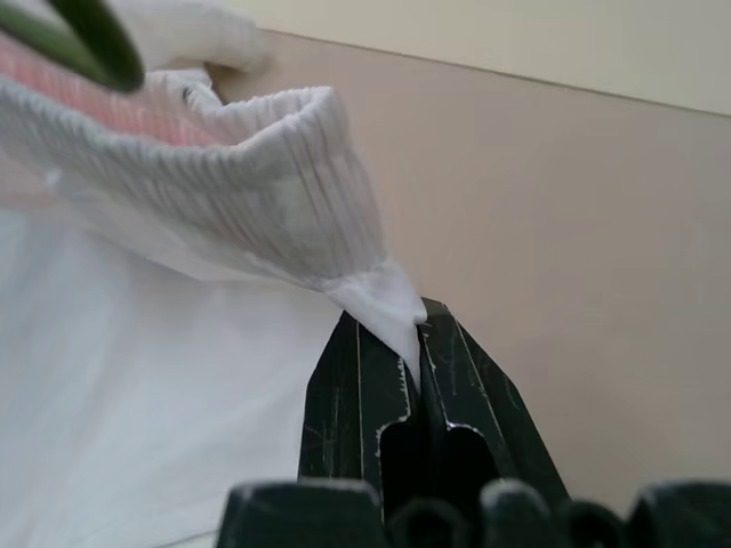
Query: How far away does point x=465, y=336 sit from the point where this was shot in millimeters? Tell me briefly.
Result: Point x=465, y=336 is at a depth of 71 millimetres.
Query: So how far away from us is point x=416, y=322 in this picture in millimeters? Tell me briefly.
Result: Point x=416, y=322 has a depth from the camera of 71 millimetres.
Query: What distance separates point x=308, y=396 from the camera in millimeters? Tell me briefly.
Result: Along the camera's viewing axis, point x=308, y=396 is 63 millimetres out.
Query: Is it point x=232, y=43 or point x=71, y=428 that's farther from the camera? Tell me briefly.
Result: Out of point x=232, y=43 and point x=71, y=428, the one further from the camera is point x=232, y=43.
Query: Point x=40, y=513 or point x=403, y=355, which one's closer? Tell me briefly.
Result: Of point x=403, y=355 and point x=40, y=513, the lower depth value goes to point x=403, y=355.
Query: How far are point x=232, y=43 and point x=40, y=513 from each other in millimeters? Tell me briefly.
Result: distance from point x=232, y=43 to point x=40, y=513 is roughly 251 millimetres
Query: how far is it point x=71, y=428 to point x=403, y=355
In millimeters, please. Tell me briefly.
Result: As the crow flies, point x=71, y=428 to point x=403, y=355 is 176 millimetres.
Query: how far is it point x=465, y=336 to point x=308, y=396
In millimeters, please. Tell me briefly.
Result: The distance separating point x=465, y=336 and point x=308, y=396 is roughly 26 millimetres.
